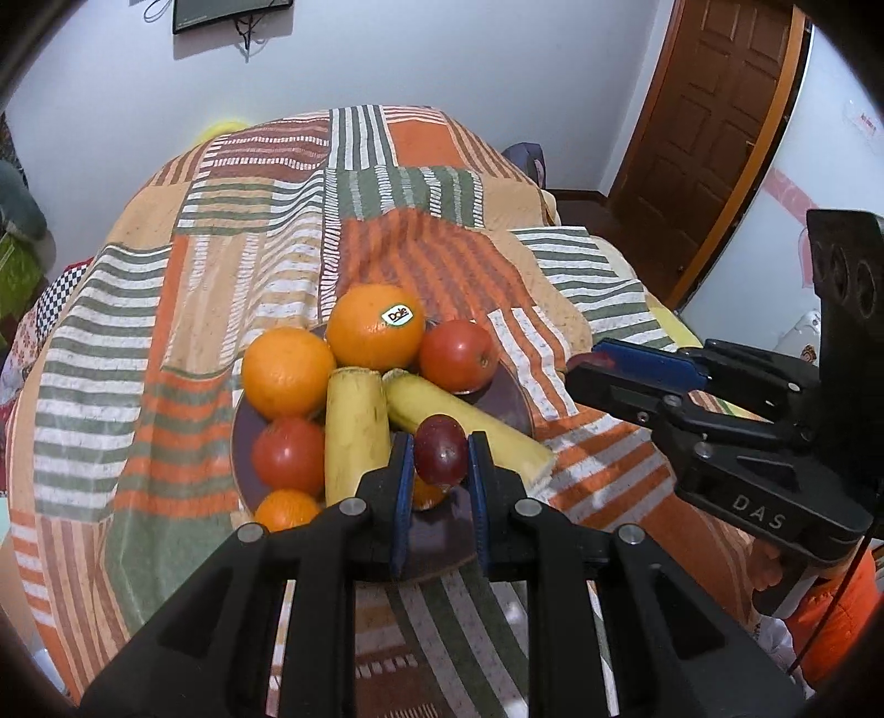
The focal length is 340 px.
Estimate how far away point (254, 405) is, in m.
0.180
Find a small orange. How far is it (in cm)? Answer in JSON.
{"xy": [375, 325], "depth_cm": 20.3}
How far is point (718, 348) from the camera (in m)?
0.134
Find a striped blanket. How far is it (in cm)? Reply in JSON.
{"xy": [256, 228], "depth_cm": 33.3}
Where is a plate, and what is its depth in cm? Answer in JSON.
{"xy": [440, 534], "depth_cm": 16.7}
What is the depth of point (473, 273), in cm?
31.3
